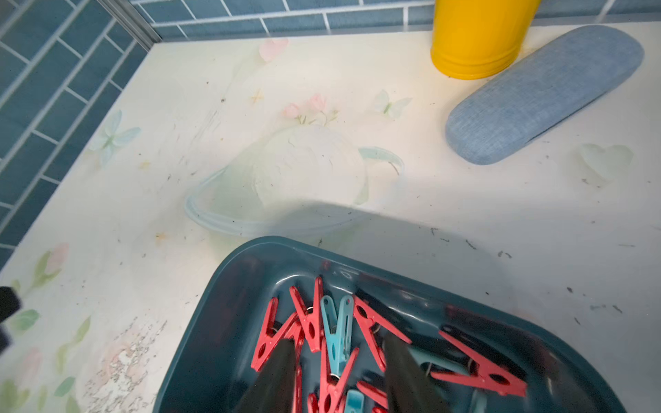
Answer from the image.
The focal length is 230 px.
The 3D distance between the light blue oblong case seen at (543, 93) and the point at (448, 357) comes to 216 millimeters.
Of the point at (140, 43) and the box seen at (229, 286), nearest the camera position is the box seen at (229, 286).
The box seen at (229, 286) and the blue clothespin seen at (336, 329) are 95 millimeters apart.
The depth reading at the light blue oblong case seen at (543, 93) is 194 millimeters.
